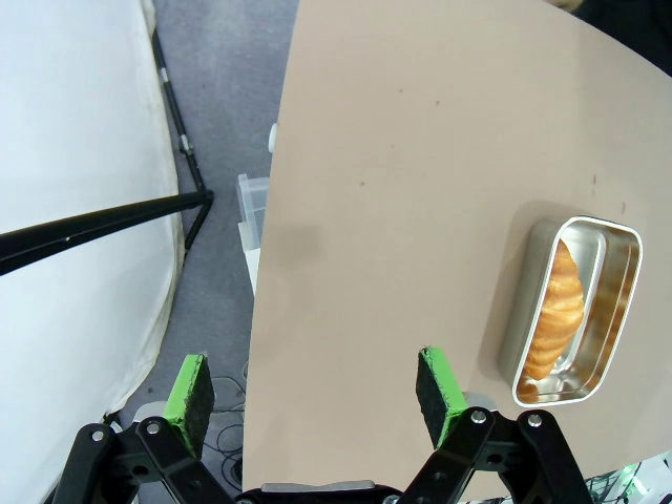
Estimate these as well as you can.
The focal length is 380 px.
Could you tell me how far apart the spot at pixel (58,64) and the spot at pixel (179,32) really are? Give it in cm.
approximately 56.8 cm
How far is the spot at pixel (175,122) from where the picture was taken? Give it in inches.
approximately 42.8 in
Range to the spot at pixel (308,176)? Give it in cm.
approximately 30.2 cm
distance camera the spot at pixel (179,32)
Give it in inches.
approximately 40.4 in
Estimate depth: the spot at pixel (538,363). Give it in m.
approximately 0.329 m
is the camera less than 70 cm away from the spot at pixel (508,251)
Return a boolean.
true
